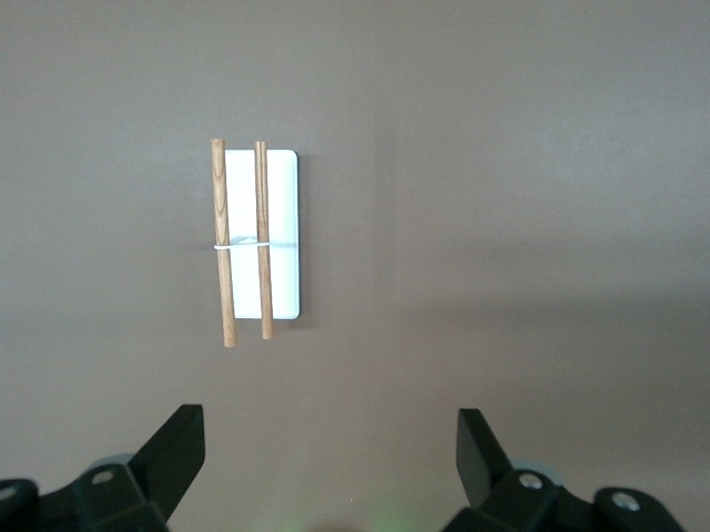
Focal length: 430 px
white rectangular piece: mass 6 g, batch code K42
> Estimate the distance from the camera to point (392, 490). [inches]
Around 26.7 inches.
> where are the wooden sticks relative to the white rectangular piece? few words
in front of it, toward its left side
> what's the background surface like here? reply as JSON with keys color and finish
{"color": "grey", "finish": "smooth, slightly shiny"}
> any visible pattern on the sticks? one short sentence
Yes, they show a natural wood grain.
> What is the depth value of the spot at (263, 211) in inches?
Around 20.1 inches.
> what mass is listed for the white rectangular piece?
6 g
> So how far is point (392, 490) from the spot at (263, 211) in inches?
Around 18.9 inches.
